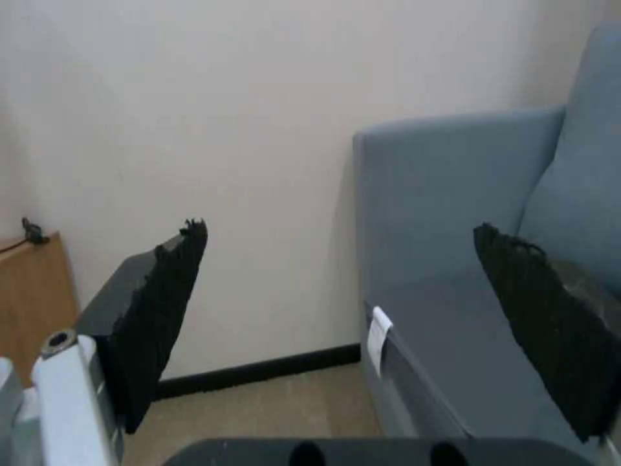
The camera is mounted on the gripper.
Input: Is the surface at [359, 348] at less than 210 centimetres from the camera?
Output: Yes
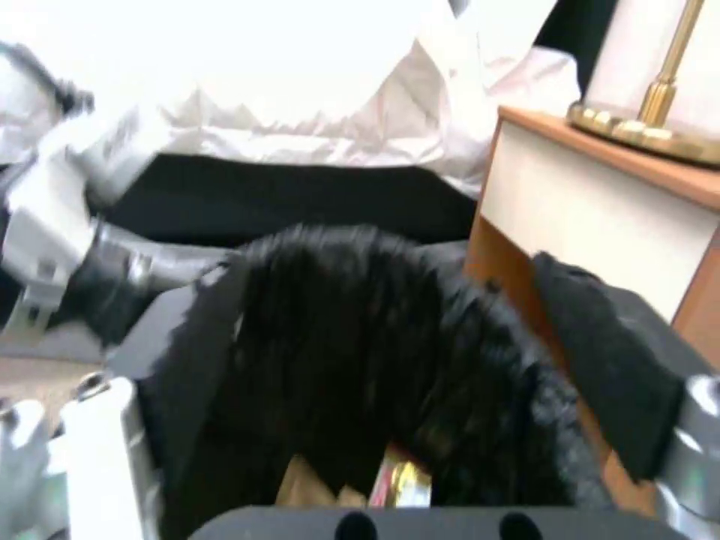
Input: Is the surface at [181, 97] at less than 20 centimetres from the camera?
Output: No
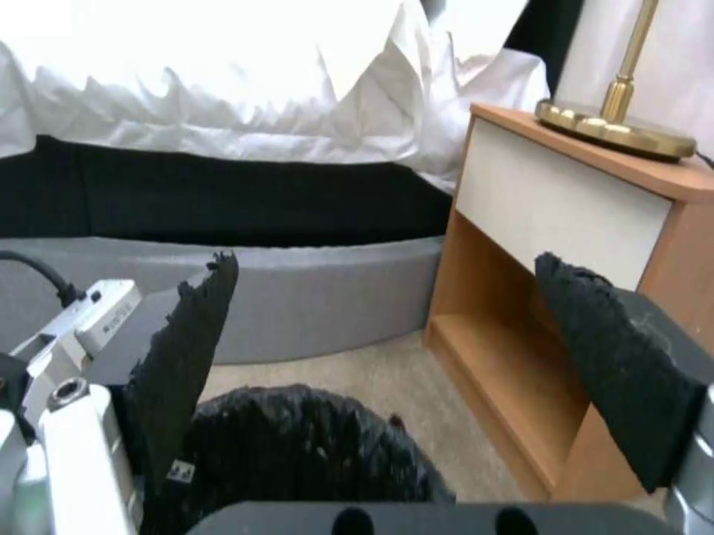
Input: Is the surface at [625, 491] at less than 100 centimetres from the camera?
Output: Yes
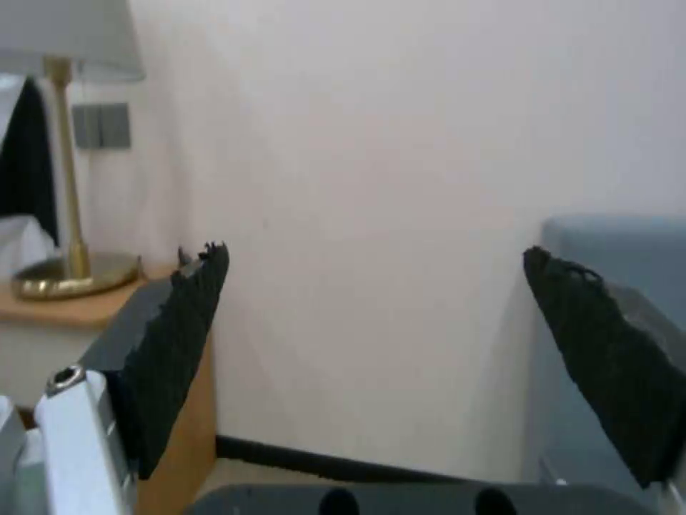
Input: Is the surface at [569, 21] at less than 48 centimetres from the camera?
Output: No
